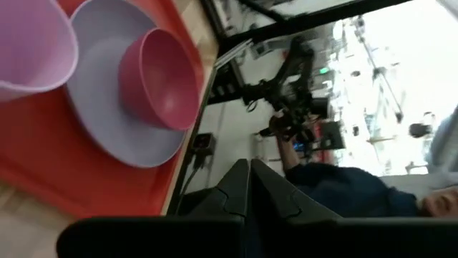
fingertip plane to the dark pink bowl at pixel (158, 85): 31 centimeters
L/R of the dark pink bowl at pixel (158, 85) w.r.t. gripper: left
